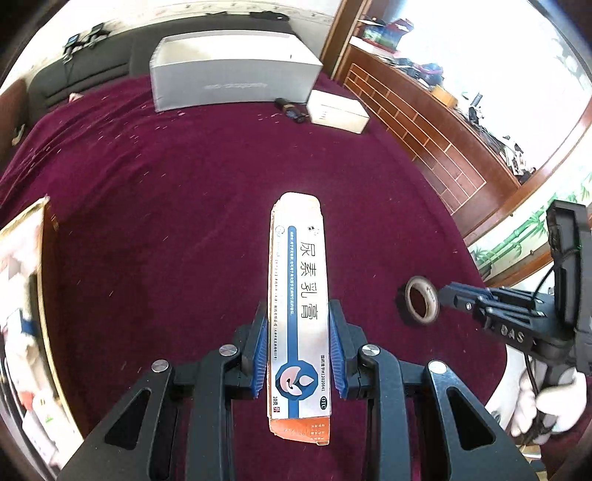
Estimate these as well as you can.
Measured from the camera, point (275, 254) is 11.9 cm away.
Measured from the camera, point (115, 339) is 13.7 cm away.
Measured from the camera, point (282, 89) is 33.7 cm away.
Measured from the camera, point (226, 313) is 18.0 cm away.
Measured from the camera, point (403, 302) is 23.0 cm away.
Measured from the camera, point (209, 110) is 31.0 cm away.
